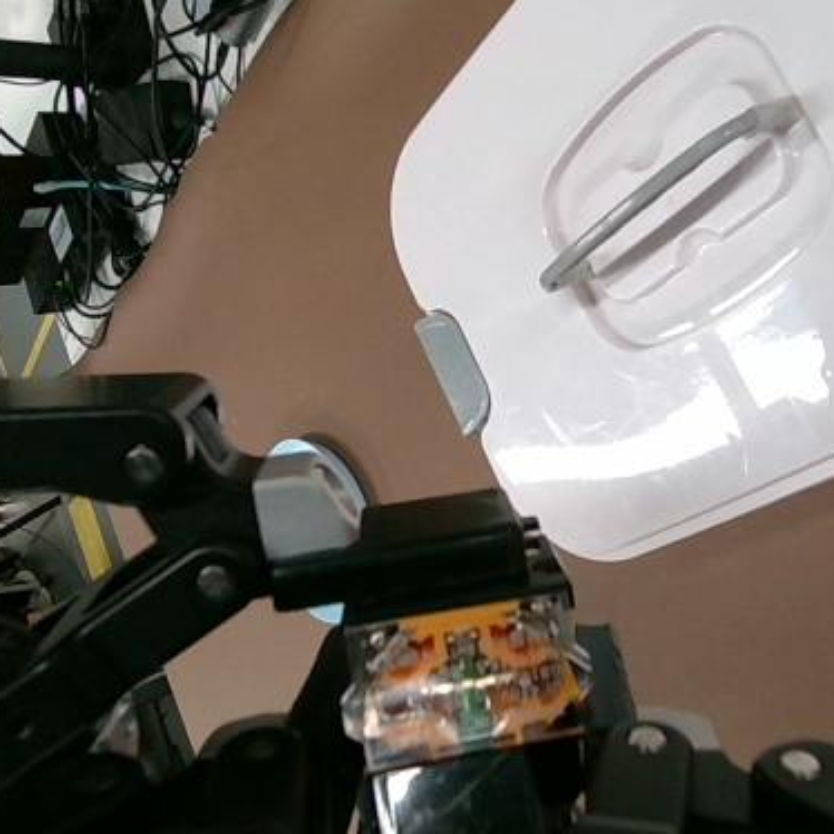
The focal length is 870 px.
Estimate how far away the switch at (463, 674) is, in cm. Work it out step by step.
True size ≈ 1.9 cm
Edge pixels: (452, 610), (478, 751)
Size in pixels = √((478 - 452)² + (751 - 610)²) = 143 px
Distance from the camera = focal length × true size / size in pixels = 870 × 1.9 / 143 = 11.6 cm
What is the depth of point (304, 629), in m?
0.931
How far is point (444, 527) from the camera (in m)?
0.137
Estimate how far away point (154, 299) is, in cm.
105.6
